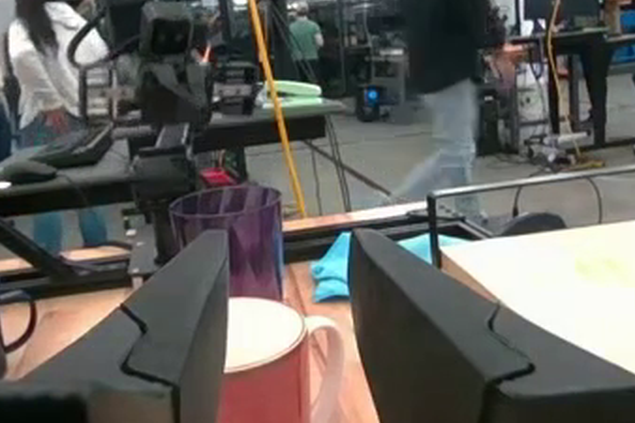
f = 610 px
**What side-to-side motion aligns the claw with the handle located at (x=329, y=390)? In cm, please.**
4.5 right

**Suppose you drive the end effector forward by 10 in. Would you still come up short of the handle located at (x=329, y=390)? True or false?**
False

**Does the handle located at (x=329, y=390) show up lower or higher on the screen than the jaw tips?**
Lower

